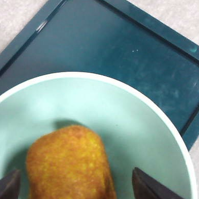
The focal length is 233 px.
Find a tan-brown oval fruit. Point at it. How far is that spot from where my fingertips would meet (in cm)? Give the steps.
Where the fingertips would meet: pixel (78, 175), depth ≈ 12.3 cm
Tan-brown oval fruit: pixel (70, 183), depth ≈ 12.8 cm
Ahead = object depth - fingertip depth = 12.8 - 12.3 = 0.5 cm
Right of the fingertips ≈ -0.4 cm
Down from the fingertips ≈ 0.6 cm
Straight-line distance = √(ahead² + right² + down²) = √(0.5² + (-0.4)² + 0.6²) = 0.9 cm
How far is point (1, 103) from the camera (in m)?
0.132
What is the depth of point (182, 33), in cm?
20.4
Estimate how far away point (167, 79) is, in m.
0.190
